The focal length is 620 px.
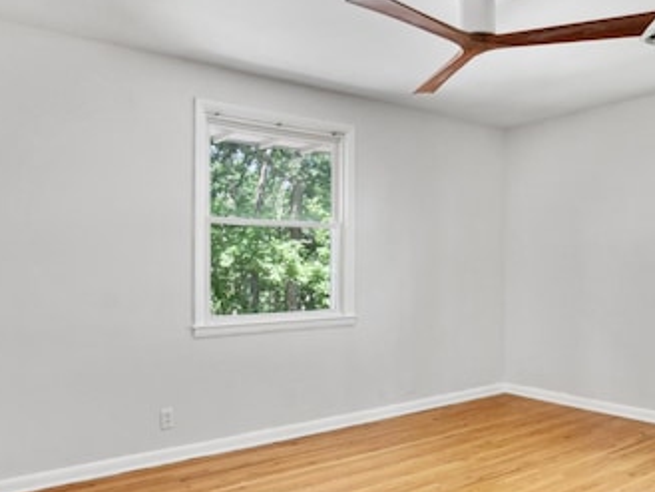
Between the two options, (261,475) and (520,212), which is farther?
(520,212)

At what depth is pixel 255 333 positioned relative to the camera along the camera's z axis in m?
4.31

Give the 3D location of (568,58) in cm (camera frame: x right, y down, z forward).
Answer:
(154, -119, 396)

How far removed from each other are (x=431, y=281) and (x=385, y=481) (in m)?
2.19

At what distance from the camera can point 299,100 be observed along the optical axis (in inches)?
181

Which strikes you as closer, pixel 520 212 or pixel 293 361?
pixel 293 361

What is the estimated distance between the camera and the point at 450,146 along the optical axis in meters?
5.52

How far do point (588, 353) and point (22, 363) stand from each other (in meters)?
4.23

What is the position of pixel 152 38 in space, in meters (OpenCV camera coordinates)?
(-1.01, -1.19, 3.71)

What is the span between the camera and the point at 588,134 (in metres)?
5.22

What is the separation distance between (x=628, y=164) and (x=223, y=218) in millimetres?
3213

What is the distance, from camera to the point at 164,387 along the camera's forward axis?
3902 mm

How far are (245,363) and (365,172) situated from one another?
177 cm

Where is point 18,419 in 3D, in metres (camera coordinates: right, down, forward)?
(-1.66, 0.94, 3.40)

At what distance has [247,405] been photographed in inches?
167

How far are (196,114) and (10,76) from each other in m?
1.07

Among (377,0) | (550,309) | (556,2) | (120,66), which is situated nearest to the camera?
(377,0)

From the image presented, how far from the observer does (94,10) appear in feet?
10.9

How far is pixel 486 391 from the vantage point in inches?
223

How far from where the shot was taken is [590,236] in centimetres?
519

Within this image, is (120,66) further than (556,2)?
Yes

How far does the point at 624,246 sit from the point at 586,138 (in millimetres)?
977

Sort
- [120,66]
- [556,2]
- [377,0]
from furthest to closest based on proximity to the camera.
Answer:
[120,66] → [556,2] → [377,0]
